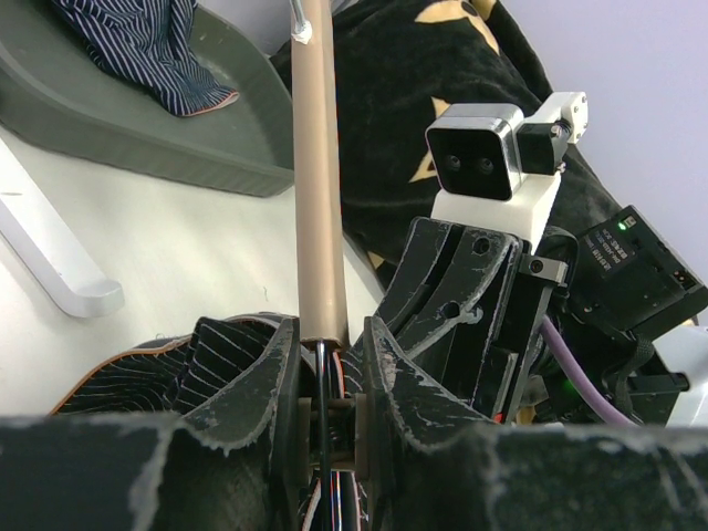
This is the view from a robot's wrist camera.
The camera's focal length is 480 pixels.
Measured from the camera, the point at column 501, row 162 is 22.3 cm away.
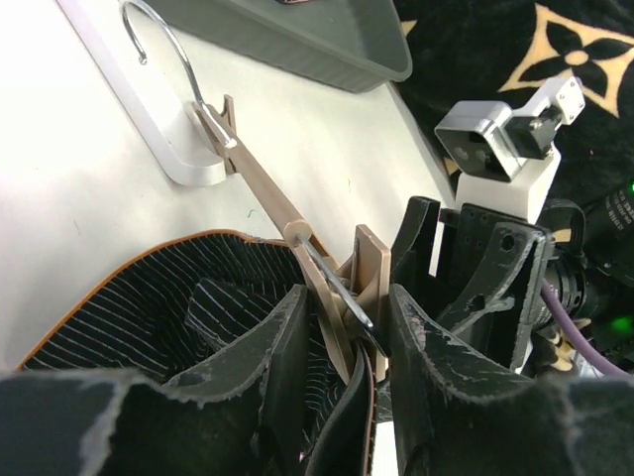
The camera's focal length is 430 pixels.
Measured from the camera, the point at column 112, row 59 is 29.1 cm away.
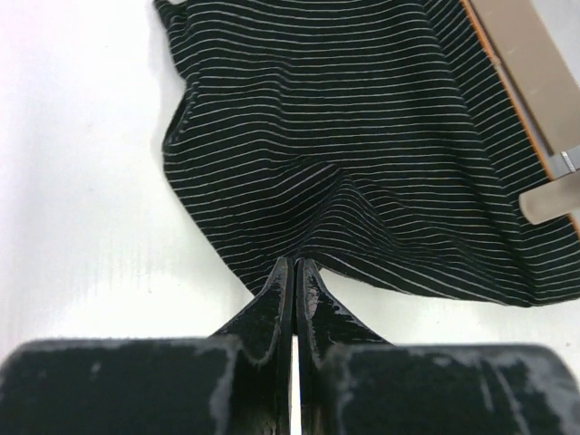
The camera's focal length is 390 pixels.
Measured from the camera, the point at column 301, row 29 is 23.4 cm away.
